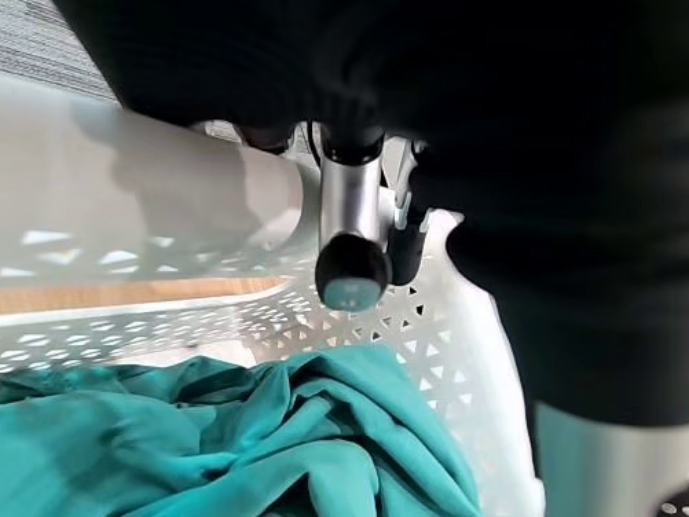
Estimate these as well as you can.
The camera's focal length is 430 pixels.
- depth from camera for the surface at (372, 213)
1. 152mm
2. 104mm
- 2
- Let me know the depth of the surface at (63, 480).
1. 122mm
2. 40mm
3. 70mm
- 1
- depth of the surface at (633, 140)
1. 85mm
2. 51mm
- 2
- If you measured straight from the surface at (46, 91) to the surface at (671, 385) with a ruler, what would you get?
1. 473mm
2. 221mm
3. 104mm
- 3
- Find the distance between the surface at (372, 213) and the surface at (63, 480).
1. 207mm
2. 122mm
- 2
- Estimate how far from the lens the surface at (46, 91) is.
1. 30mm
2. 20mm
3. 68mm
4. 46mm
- 3
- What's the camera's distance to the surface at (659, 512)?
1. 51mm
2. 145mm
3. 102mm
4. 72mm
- 4
